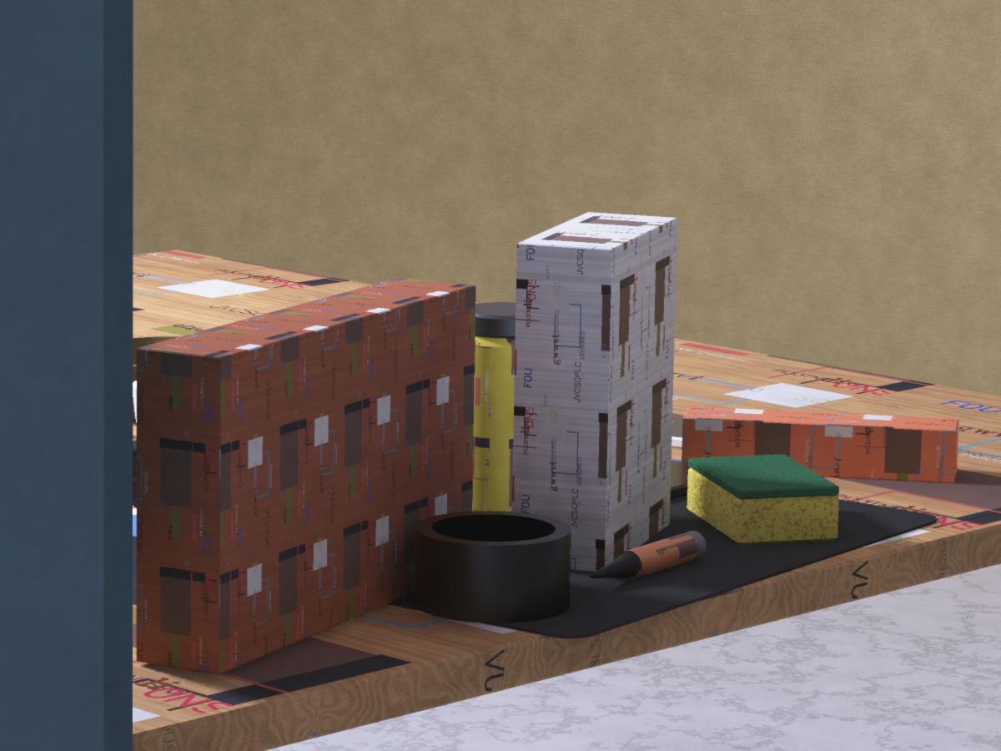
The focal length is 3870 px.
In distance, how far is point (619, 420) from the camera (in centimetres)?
247.0

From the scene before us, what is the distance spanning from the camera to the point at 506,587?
7.642 feet

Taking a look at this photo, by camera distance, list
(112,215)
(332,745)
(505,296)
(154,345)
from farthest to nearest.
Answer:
(505,296)
(332,745)
(154,345)
(112,215)

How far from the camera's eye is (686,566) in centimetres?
248.9

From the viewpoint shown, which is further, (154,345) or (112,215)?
(154,345)

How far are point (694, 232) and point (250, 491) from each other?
4244mm

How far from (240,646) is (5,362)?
0.25 meters

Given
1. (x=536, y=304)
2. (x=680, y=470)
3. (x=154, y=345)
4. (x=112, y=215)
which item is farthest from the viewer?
(x=680, y=470)

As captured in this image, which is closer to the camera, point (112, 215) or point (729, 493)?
point (112, 215)

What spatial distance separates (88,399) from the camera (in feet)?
6.67

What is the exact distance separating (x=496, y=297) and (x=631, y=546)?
414.8 cm

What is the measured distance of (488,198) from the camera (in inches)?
261.36

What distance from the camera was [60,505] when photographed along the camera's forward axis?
6.753 ft

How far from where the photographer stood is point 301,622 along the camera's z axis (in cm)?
228.1

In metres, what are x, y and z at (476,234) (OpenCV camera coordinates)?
(-0.041, -0.242, 6.663)

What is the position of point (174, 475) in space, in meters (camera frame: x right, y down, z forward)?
(-0.185, 0.057, 2.196)

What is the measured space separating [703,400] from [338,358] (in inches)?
31.86

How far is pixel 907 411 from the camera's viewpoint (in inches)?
119.15

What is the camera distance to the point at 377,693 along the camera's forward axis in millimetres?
2217

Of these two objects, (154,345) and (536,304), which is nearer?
(154,345)

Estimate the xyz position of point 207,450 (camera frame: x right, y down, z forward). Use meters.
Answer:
(-0.165, 0.042, 2.184)

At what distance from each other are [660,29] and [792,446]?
3677mm

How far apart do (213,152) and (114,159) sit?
4.96 m
